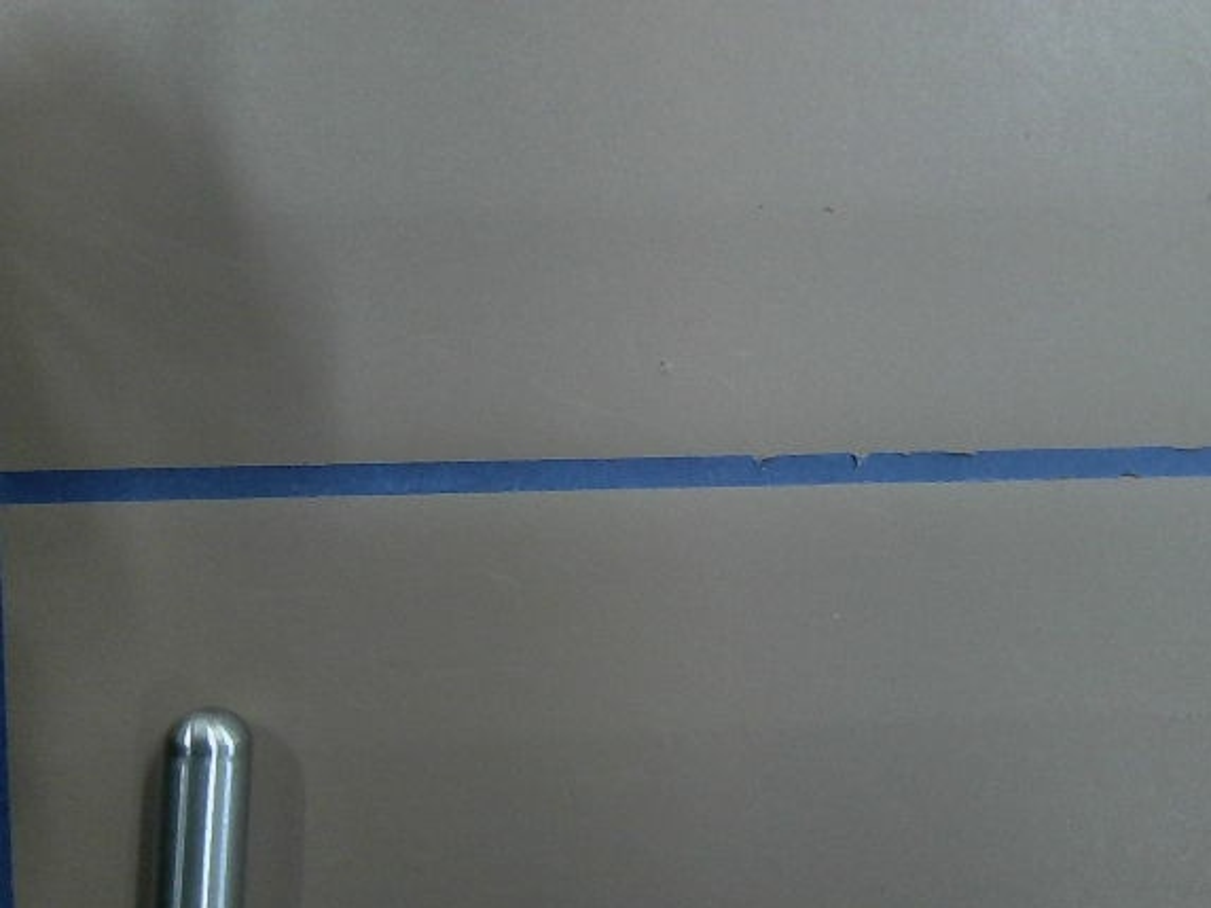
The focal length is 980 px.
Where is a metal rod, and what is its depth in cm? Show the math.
Position in the image: (204, 805)
Endpoints: (159, 860), (241, 865)
Apparent size = √((241 - 159)² + (865 - 860)²) = 82 px
Physical size ≈ 2.3 cm
Depth = focal length × physical size / apparent size = 980 × 2.3 / 82 = 27.5 cm
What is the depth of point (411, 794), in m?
0.303
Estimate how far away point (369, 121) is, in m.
0.300
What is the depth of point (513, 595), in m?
0.304
